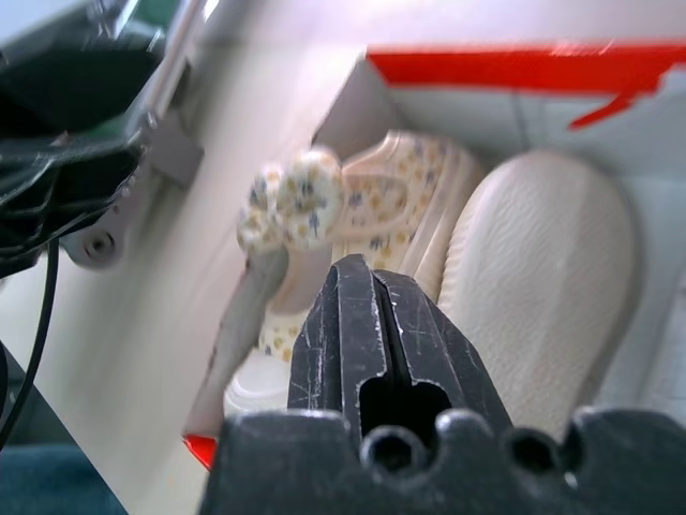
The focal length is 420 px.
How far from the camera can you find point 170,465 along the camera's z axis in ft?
0.90

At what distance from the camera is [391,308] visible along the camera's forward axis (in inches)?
2.85

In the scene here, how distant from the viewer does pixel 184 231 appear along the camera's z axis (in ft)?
1.17

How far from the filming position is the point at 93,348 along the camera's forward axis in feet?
1.19

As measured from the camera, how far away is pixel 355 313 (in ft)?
0.23

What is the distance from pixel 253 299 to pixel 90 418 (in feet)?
0.78

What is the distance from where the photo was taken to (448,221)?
0.549 ft

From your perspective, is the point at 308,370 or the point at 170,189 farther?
the point at 170,189

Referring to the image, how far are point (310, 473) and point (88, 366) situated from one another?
386mm

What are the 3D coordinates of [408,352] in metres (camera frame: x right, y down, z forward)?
(0.010, 0.014, 0.063)

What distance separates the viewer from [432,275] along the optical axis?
0.16 meters

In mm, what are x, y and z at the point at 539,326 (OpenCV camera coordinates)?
(67, 23, 141)

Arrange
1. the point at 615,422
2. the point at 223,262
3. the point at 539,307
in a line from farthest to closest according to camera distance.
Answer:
the point at 223,262, the point at 539,307, the point at 615,422

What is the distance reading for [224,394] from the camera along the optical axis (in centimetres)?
19.3

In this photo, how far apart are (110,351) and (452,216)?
12.28 inches

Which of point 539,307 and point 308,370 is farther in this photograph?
point 539,307

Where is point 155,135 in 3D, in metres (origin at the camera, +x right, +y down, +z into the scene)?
(-0.144, -0.096, 0.330)

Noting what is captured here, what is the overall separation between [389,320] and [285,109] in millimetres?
310

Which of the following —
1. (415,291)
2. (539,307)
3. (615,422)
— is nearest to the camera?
(615,422)

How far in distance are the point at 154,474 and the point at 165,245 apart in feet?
0.59

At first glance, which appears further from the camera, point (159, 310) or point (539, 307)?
point (159, 310)

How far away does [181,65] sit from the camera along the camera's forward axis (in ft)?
1.11
